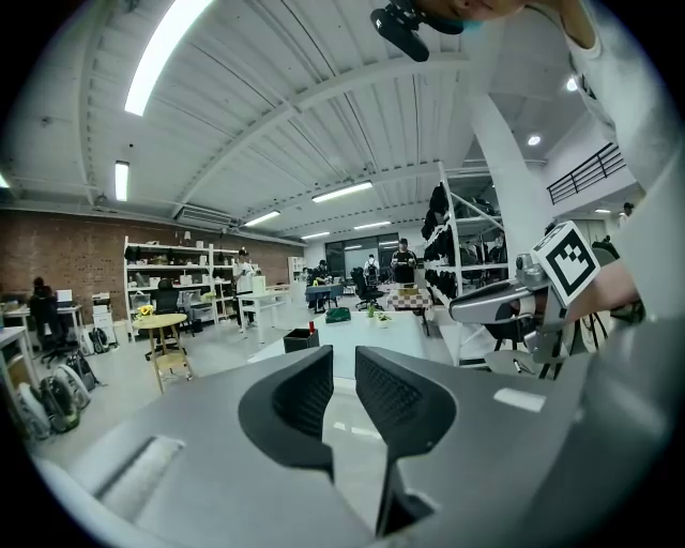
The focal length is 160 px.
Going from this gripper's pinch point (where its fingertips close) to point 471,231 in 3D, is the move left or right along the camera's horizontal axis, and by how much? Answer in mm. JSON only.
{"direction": "right", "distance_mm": 1448}

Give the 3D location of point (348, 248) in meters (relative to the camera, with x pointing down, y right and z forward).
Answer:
(-0.675, 0.116, 5.000)

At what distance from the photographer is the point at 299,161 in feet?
7.302

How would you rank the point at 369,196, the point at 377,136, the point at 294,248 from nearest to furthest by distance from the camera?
the point at 377,136 → the point at 369,196 → the point at 294,248

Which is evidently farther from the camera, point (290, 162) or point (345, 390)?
point (290, 162)

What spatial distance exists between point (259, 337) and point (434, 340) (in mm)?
2657

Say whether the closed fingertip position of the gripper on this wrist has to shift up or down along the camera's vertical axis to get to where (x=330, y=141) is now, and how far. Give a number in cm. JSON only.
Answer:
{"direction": "up", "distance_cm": 184.3}

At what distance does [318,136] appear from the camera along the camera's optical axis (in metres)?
1.770

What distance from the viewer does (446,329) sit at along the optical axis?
197.1 cm

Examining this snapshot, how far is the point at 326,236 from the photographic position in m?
5.125

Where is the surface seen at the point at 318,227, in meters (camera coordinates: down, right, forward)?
(-1.330, -0.810, 4.857)

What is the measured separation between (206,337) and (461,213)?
4.247 metres

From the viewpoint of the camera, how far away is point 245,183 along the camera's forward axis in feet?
8.276

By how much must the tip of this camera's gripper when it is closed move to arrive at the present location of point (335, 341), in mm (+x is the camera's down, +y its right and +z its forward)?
(267, -49, 576)

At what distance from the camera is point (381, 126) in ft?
5.423

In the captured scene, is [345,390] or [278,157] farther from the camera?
[278,157]

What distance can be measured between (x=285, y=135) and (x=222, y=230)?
323.1 centimetres

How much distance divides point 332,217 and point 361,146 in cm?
283.7

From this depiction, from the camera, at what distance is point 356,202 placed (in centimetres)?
395.8

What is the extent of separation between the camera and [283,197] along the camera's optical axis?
10.849ft

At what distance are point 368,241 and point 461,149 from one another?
131.14 inches

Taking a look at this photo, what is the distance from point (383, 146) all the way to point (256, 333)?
3877 mm

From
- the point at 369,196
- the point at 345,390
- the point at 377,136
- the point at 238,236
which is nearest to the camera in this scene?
the point at 345,390

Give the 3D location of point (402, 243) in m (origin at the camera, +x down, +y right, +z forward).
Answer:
(-0.511, 1.104, 2.939)

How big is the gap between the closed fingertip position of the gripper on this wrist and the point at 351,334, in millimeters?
695

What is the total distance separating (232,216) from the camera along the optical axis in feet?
12.206

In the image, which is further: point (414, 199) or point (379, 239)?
point (379, 239)
